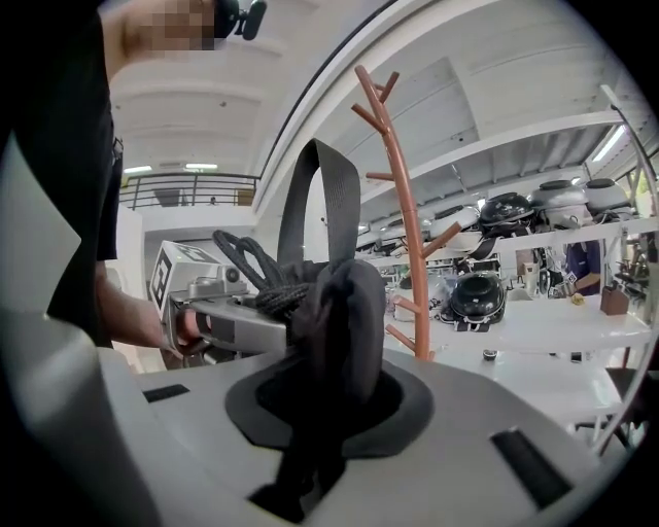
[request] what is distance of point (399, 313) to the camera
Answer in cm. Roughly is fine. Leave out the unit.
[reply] 95
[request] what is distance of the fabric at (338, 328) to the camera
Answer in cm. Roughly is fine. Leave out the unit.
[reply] 8
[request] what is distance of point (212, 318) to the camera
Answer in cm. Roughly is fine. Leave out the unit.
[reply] 12
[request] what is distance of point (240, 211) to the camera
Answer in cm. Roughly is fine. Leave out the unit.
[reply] 317
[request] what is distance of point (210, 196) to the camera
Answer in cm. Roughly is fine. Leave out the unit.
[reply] 293
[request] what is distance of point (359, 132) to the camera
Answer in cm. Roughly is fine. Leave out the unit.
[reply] 151
